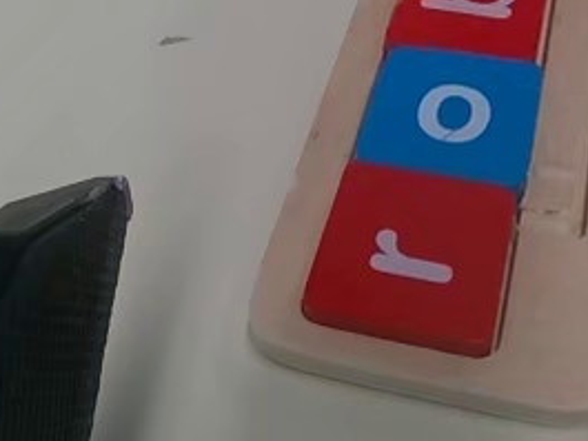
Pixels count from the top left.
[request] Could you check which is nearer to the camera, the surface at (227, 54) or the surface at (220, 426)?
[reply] surface at (220, 426)
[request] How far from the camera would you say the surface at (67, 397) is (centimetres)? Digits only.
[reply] 8.7
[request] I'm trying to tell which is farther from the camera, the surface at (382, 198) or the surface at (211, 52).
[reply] surface at (211, 52)
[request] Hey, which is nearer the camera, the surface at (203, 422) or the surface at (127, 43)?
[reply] surface at (203, 422)
